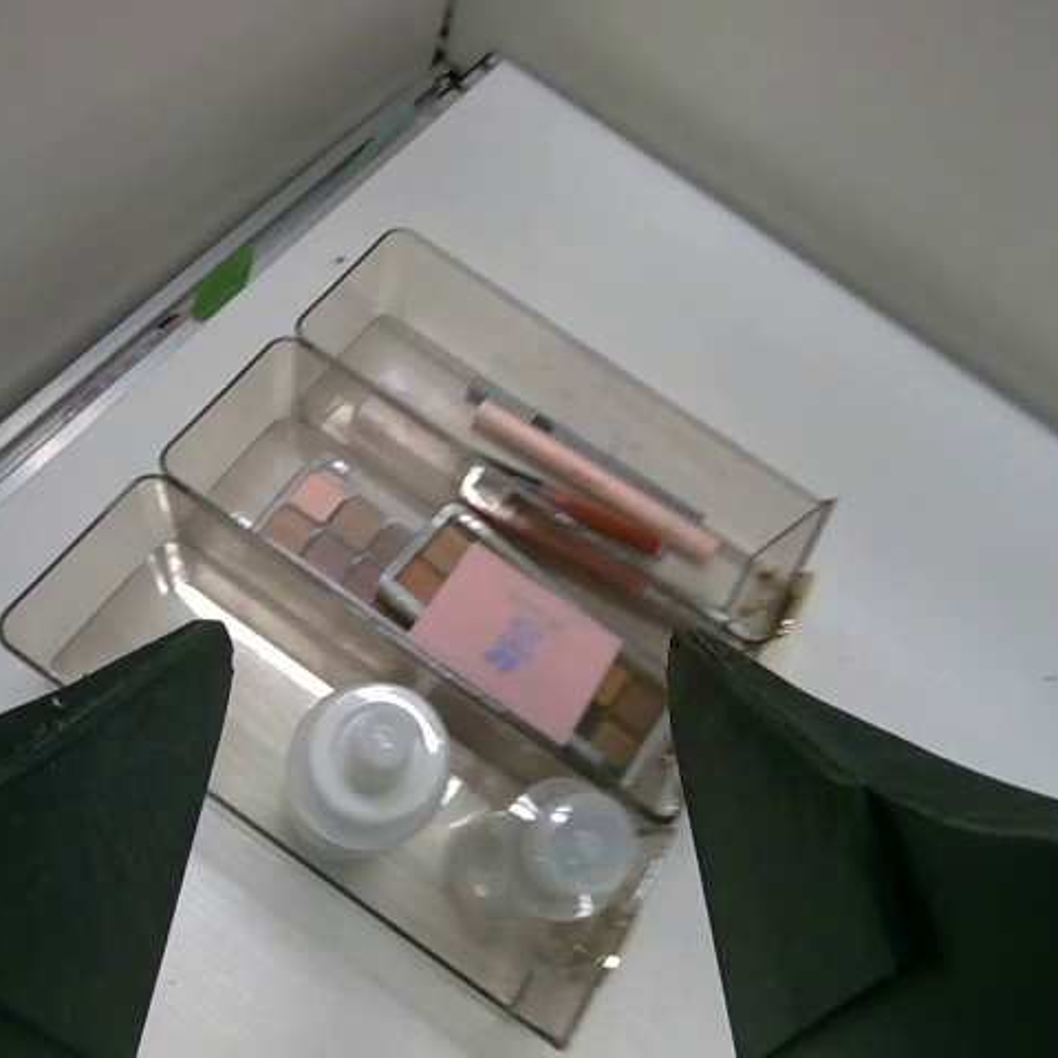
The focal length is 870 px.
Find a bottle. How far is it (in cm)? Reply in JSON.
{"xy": [369, 750], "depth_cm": 20.1}
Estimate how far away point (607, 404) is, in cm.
38.7
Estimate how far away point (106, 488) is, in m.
0.367
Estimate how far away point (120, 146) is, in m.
0.373
